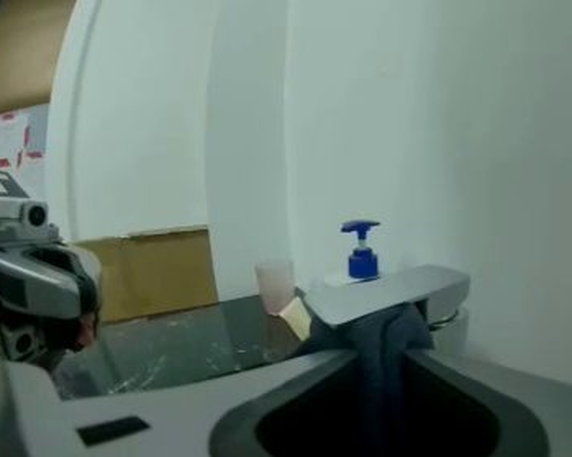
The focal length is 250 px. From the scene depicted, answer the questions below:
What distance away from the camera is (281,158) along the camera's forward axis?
0.66 m

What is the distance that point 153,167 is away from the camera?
0.90 metres

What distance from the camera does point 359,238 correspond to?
0.23 meters

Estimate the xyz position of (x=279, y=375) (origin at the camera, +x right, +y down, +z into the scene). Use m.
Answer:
(-0.005, 0.052, 0.083)

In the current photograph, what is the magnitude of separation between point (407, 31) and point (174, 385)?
0.52 m

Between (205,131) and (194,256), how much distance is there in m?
0.48

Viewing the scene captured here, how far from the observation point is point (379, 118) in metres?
0.27

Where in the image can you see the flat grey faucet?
(394, 287)

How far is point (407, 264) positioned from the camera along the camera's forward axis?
244 millimetres

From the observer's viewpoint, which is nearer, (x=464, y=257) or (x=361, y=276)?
(x=464, y=257)

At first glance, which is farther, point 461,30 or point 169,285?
point 169,285

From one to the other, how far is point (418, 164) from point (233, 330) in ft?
1.39

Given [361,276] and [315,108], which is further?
[315,108]

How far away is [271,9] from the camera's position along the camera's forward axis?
1.984 feet

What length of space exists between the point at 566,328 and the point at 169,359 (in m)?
0.50

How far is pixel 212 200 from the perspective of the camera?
638mm

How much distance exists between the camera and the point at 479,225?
15.2 cm

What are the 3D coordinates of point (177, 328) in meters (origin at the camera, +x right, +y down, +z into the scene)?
(-0.226, 0.195, 0.501)
